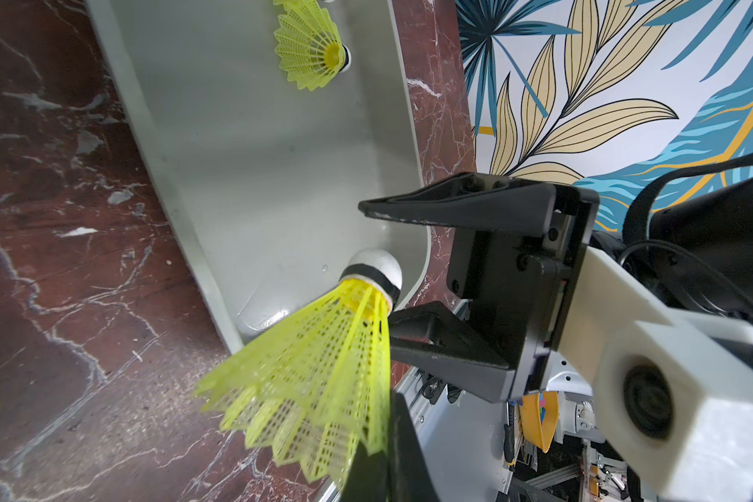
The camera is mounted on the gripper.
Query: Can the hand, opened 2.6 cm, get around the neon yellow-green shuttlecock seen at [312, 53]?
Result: No.
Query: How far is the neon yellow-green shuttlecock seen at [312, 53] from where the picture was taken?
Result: 28.9 cm.
